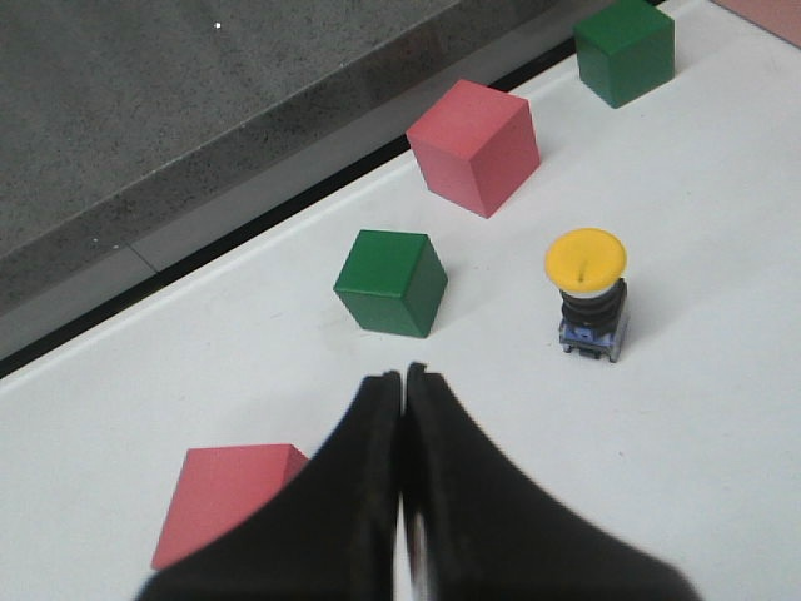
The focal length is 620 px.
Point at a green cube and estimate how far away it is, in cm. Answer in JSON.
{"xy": [391, 282], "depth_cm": 35.9}
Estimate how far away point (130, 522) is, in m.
0.382
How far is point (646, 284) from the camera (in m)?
0.357
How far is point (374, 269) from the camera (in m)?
0.369
